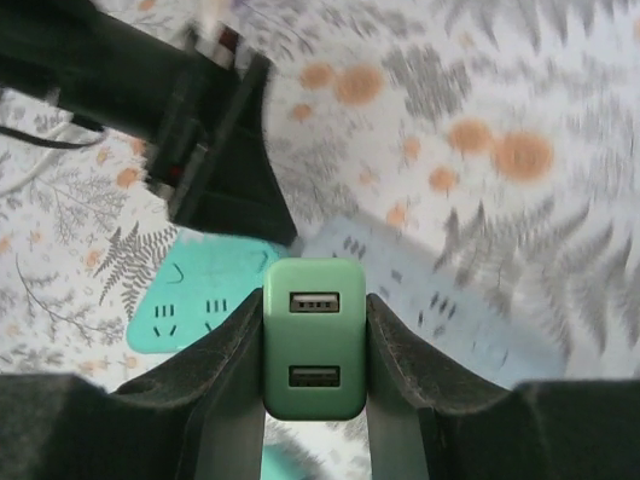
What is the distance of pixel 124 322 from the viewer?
389mm

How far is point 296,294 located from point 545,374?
20.1cm

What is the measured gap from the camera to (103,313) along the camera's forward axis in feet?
1.308

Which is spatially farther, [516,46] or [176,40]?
[176,40]

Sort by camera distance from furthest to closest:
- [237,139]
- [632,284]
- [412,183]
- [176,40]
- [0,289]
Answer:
[176,40]
[0,289]
[412,183]
[632,284]
[237,139]

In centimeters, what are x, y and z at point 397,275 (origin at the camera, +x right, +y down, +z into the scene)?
(5.0, 2.2, 30.4)

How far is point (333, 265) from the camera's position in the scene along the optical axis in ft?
0.392

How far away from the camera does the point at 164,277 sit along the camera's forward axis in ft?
1.128

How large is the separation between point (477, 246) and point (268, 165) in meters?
0.152

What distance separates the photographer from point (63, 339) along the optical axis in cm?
40.2

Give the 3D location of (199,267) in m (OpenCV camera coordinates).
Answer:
(-0.085, 0.020, 0.337)

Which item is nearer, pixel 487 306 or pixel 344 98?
pixel 487 306

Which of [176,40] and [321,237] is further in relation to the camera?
[176,40]

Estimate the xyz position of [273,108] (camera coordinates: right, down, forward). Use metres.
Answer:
(-0.041, -0.116, 0.420)

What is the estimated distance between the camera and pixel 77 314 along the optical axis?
40.6 centimetres

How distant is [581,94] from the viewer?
33.8cm

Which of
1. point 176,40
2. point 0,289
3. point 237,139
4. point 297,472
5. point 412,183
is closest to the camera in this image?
point 297,472

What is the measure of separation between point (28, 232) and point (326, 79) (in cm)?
32.2

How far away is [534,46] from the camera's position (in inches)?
14.28

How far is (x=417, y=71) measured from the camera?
0.387 metres

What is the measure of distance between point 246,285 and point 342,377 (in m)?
0.249

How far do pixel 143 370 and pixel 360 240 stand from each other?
19.8cm
